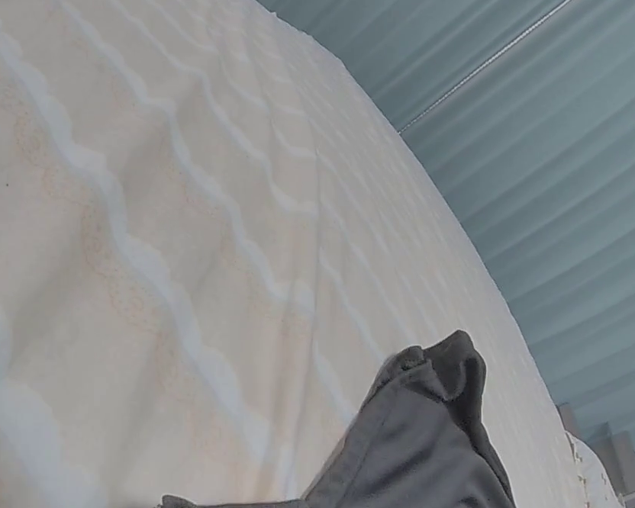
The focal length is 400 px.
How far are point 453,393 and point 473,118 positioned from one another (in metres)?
1.42

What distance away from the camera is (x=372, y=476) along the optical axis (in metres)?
0.19

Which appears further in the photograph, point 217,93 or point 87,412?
point 217,93

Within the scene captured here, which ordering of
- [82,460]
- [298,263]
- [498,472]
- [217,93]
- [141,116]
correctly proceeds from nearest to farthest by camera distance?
[82,460] → [141,116] → [298,263] → [217,93] → [498,472]

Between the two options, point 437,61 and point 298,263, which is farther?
point 437,61

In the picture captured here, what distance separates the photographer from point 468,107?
4.941 feet

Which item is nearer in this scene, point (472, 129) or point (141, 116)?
point (141, 116)

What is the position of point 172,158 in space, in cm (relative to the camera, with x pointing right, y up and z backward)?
(-7.3, 5.3, -20.0)

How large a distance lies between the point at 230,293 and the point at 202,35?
0.31 meters

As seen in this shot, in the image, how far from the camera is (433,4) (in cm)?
143.8

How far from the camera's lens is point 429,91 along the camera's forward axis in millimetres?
1532

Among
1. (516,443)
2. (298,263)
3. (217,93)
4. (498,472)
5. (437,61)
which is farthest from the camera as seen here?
(437,61)

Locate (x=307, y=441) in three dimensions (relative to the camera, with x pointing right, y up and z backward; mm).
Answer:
(-1, -82, -168)

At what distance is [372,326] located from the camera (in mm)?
292

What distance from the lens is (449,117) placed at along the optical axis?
1537mm

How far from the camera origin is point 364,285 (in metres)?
0.32

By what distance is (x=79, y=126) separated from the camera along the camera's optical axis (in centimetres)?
15.6

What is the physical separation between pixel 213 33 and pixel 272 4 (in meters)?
1.47

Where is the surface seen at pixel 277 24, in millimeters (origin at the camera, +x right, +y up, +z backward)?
(-57, 505, -837)

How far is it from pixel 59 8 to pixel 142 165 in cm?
14.7

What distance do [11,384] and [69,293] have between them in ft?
0.12

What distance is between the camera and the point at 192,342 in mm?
144

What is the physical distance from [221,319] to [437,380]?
0.21 m
